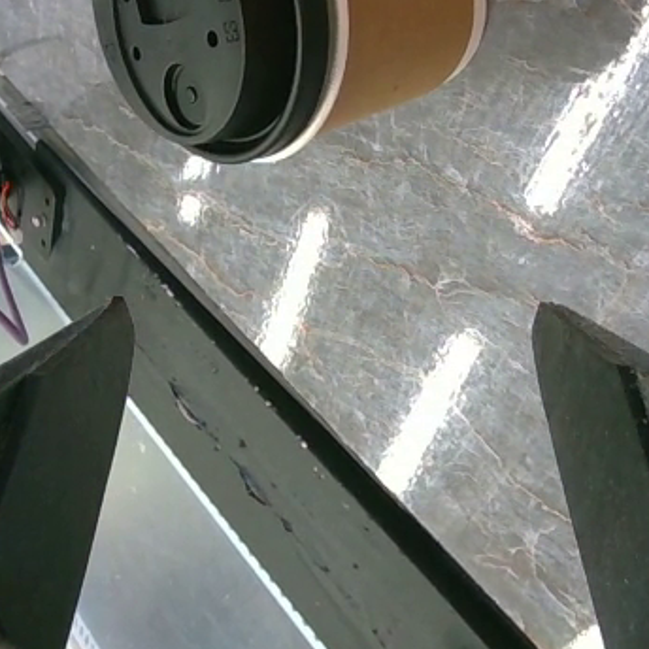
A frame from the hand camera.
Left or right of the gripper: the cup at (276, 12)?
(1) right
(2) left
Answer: (2)
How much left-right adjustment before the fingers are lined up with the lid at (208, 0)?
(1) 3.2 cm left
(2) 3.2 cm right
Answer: (1)
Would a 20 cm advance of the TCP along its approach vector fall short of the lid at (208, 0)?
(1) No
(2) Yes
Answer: (1)
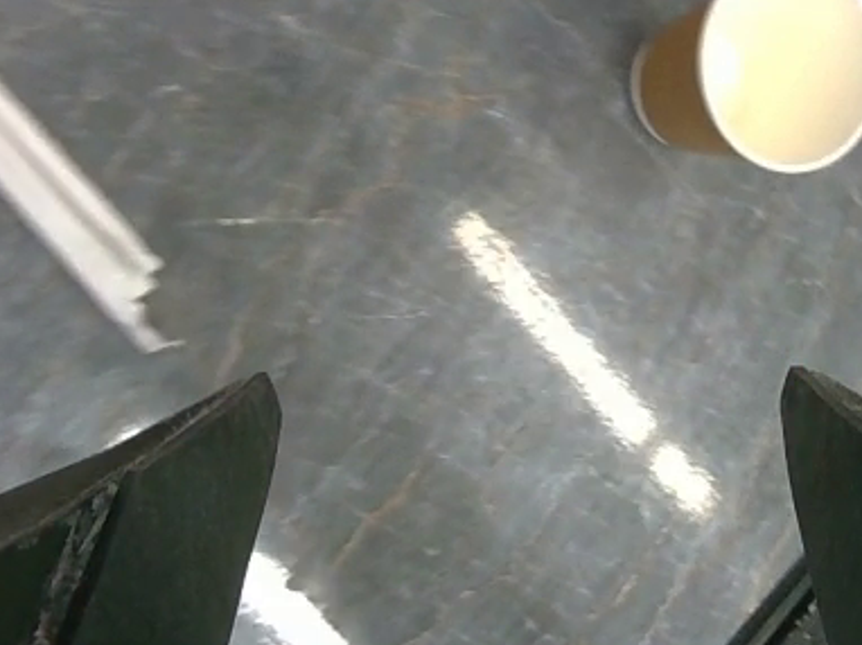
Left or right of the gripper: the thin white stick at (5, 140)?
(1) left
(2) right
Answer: (1)
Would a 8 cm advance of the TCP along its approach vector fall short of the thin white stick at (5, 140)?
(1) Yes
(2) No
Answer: (1)
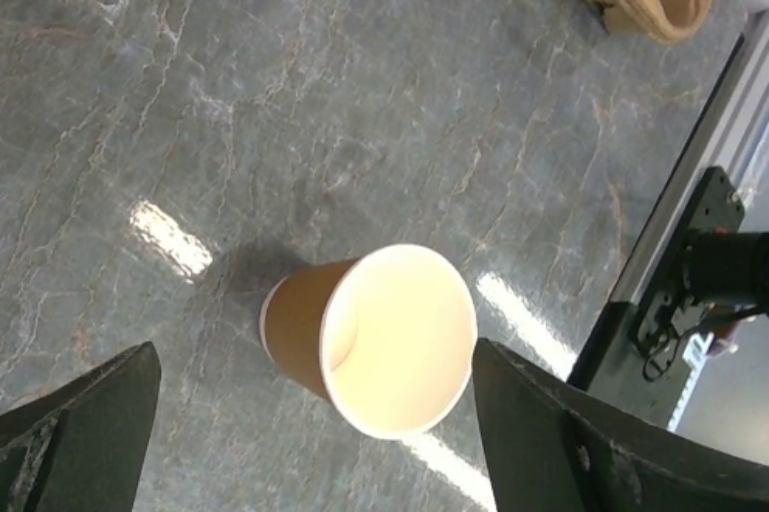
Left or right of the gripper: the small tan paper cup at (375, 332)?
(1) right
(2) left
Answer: (1)
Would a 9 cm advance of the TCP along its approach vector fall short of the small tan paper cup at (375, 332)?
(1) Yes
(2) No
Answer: (1)
